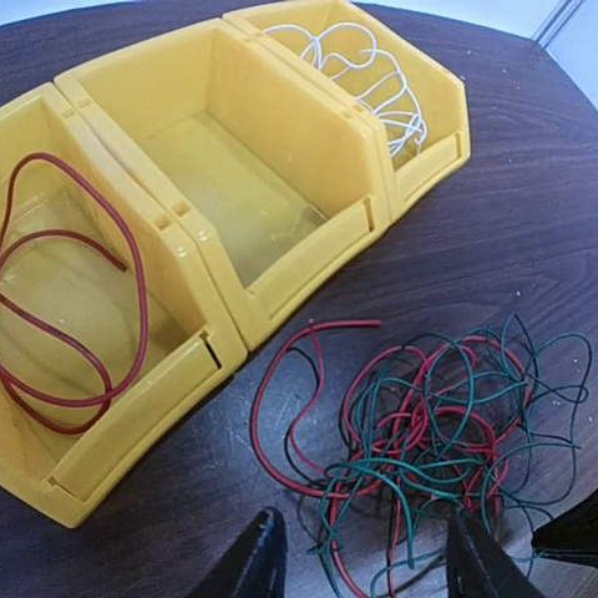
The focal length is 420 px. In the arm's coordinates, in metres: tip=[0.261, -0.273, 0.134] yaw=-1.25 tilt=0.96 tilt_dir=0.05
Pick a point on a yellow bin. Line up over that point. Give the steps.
Yellow bin: at (264, 167)
Spot straight below the gripper: (281, 517)
Gap right in the picture ≈ -0.034 m
Gap up in the picture ≈ 0.217 m
Picture right, in the arm's axes = (cos(yaw), sin(yaw)) = (cos(-1.25), sin(-1.25)) = (0.315, -0.949)
Picture up, in the arm's axes = (-sin(yaw), cos(yaw)) = (0.949, 0.315)
Move = gap right * picture right + gap up * picture up = -0.034 * (0.315, -0.949) + 0.217 * (0.949, 0.315) = (0.195, 0.101) m
Goal = tip + move = (0.261, -0.273) + (0.195, 0.101) = (0.456, -0.172) m
Distance to move = sqrt(0.195^2 + 0.101^2) = 0.220 m
Lined up before moving (within 0.02 m)? 0.220 >= 0.02, so no
